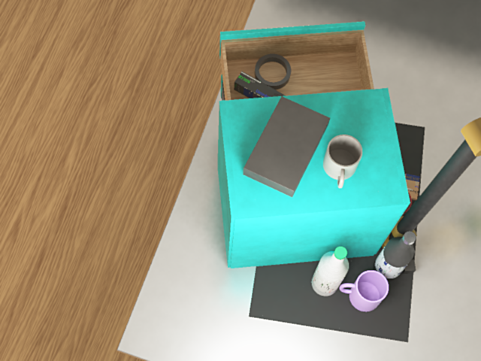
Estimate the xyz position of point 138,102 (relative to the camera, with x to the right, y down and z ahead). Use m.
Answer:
(-0.413, -0.315, 3.347)

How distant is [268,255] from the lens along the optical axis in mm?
2255

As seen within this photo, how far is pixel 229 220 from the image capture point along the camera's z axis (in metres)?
2.04

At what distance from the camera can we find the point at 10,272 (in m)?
3.07

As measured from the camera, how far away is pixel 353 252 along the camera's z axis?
2317 mm

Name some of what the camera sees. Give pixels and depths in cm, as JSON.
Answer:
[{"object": "mug", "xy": [367, 289], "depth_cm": 232.9}, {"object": "bottle", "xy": [395, 256], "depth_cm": 215.7}]

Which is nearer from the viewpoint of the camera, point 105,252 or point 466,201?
point 466,201

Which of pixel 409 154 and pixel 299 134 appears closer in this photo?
pixel 299 134

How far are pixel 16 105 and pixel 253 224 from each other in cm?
167.6

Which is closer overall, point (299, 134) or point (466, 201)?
point (299, 134)

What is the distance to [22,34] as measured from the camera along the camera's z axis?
3444 mm

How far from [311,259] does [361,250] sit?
0.480ft

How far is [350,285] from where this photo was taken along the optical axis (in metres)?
2.23

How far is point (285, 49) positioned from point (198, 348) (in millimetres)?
848

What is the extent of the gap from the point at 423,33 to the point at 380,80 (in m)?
0.23

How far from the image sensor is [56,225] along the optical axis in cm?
314.4

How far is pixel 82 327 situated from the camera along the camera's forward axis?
300.6 centimetres

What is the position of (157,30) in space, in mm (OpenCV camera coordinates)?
(-349, -631, 3474)
